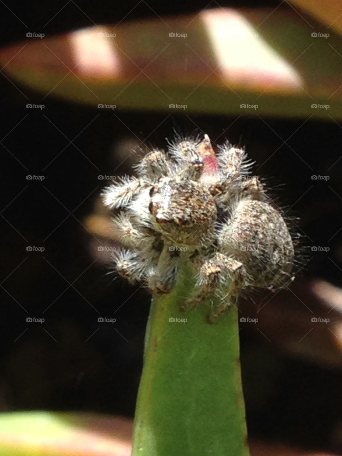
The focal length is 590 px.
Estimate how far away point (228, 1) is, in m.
0.046
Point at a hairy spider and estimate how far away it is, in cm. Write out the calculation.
Pixel: (200, 223)
Opposite edges: (117, 182), (291, 268)
Apparent size = sqrt((291 - 117)**2 + (268 - 182)**2) = 194 px
Physical size ~ 1.4 cm
Depth = focal length * physical size / apparent size = 590 * 1.4 / 194 = 4.3 cm
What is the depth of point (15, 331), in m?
0.050
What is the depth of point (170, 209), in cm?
3.9
